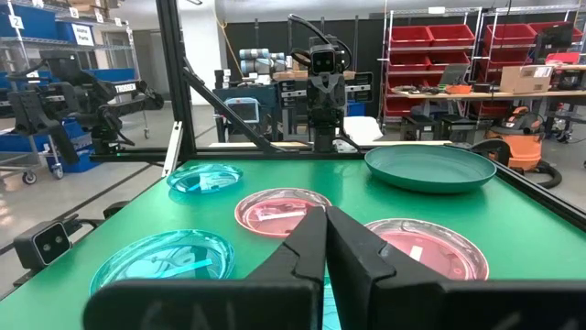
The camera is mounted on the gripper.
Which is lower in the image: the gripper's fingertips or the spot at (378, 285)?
The spot at (378, 285)

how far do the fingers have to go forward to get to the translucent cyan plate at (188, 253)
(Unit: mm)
Approx. 227 mm

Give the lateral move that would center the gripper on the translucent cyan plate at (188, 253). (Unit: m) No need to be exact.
0.15 m to the left

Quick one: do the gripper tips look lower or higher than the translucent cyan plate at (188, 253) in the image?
Higher

